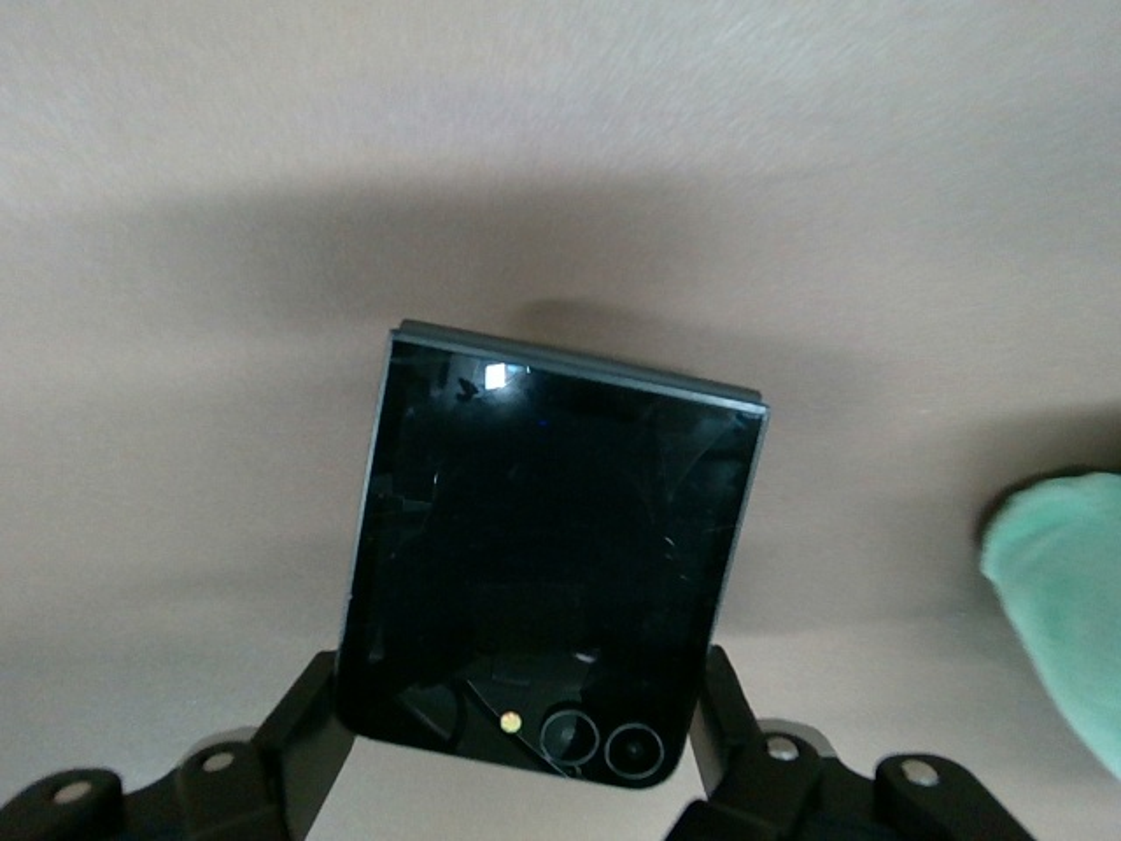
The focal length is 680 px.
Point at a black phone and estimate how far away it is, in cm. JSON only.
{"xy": [554, 503], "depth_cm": 12.8}
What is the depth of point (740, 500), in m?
0.13
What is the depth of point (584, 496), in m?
0.13
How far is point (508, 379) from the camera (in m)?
0.12
